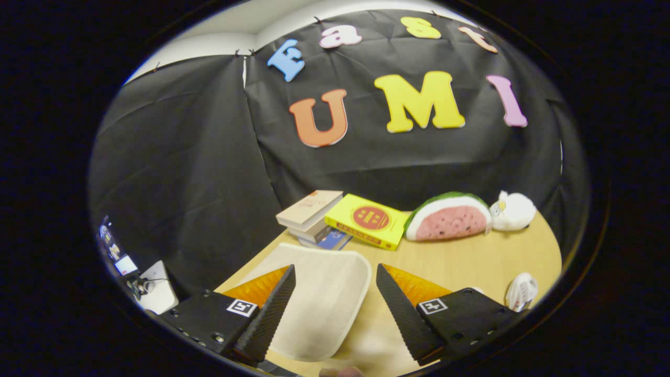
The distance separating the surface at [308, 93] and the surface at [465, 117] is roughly 79.2 cm.
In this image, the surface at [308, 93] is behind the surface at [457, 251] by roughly 36.0 cm.
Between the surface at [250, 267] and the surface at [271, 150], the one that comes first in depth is the surface at [250, 267].
